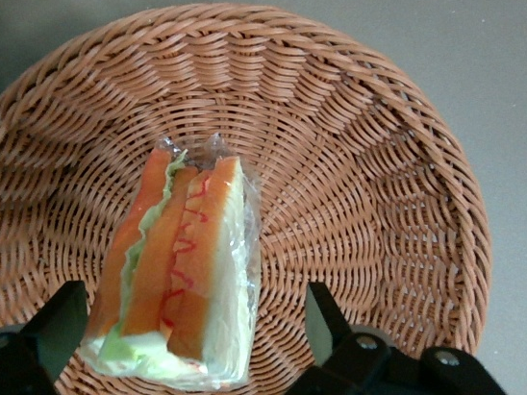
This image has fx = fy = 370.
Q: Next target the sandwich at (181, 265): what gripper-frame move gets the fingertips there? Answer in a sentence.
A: The fingertips need to go 0.004 meters left, 0.022 meters up and 0.026 meters back.
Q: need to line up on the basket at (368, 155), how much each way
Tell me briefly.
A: Just 0.097 meters right and 0.051 meters up.
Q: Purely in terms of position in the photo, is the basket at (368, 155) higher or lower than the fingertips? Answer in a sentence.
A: The basket at (368, 155) is higher in the photo.
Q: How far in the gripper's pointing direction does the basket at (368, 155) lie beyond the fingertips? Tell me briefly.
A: 0.066 meters or so.
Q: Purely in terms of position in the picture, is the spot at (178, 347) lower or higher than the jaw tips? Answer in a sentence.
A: In the picture, the spot at (178, 347) appears lower than the jaw tips.
